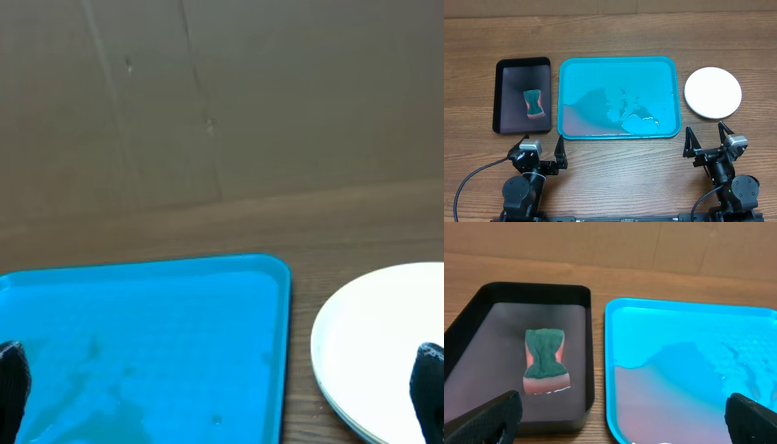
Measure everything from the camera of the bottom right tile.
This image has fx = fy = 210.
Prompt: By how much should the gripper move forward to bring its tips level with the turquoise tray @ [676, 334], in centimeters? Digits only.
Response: 27

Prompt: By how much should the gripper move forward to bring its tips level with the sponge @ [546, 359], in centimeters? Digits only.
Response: 15

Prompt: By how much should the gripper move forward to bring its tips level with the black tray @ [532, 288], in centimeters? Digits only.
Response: 30

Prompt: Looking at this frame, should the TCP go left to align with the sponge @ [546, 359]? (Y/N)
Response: Y

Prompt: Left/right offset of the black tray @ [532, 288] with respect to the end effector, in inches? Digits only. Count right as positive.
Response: -7

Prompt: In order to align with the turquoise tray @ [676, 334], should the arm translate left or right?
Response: right

